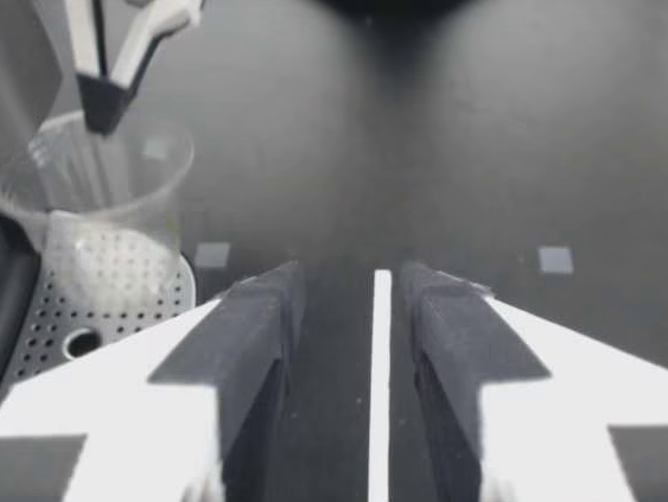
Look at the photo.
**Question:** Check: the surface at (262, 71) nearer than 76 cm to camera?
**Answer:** yes

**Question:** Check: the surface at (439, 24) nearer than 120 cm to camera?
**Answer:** yes

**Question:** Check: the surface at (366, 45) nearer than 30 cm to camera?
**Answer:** no

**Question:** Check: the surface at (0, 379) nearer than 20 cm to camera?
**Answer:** no

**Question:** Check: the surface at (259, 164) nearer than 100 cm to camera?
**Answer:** yes

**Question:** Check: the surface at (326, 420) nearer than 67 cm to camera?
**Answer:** yes

